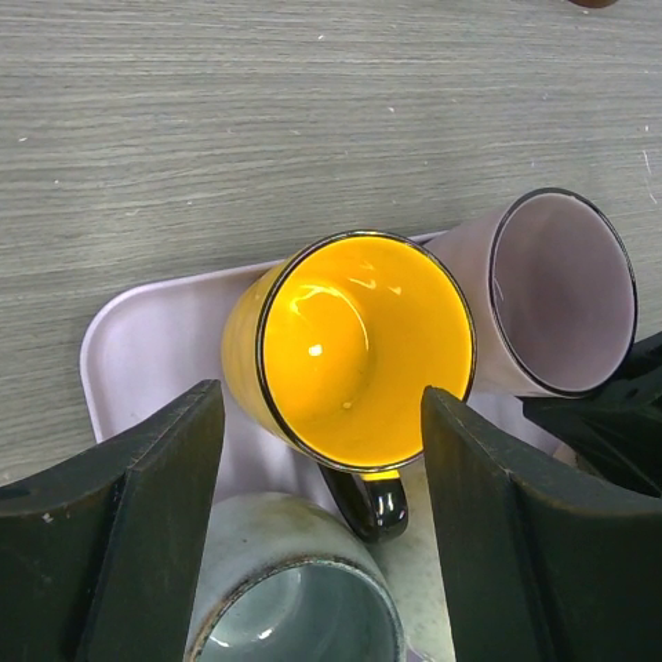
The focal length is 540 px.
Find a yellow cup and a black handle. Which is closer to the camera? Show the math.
Yellow cup: pixel (338, 338), depth: about 27.4 cm
Black handle: pixel (373, 506), depth: about 21.0 cm
Depths: 21.0 < 27.4
Answer: black handle
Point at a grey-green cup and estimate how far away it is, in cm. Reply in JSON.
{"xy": [290, 589], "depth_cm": 24.1}
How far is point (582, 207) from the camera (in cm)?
24.1
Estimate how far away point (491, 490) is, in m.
0.085
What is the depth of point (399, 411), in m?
0.242
